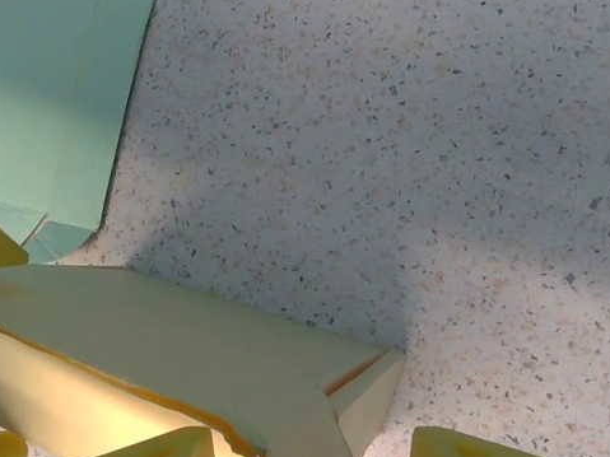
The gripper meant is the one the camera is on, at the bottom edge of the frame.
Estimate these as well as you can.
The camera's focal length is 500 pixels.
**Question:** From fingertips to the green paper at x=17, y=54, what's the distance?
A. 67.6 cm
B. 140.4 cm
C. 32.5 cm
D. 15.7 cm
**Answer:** C

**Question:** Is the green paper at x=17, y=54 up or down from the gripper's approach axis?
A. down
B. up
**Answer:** B

